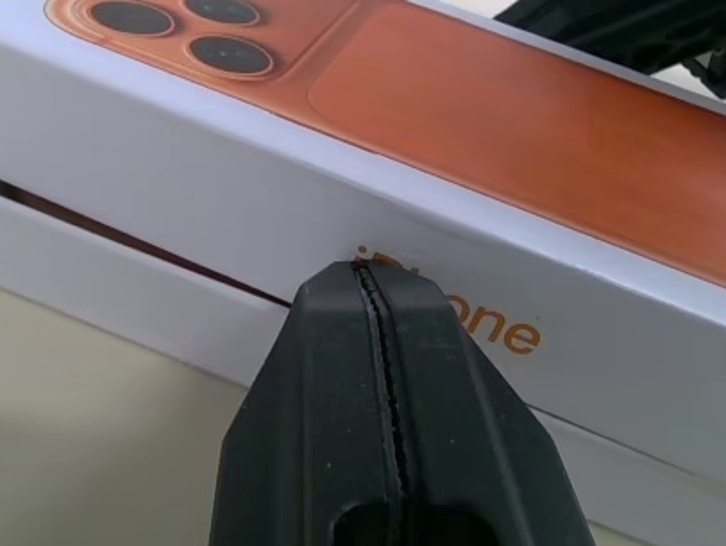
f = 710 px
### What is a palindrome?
A palindrome is a word or phrase that reads the same forwards and backwards.

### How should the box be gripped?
Gently, by its opposite sides

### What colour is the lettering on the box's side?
Orange

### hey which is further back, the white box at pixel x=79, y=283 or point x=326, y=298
The white box at pixel x=79, y=283

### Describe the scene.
A black gripper with its jaws closed is in front of a white iPhone box lying at an angle on a pale surface. The top of the box shows a picture of an orange phone with three camera lenses. Part of another black object is visible at the top right.

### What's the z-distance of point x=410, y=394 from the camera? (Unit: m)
Approximately 0.066 meters

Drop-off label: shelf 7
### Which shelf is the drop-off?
The drop-off is shelf 7.

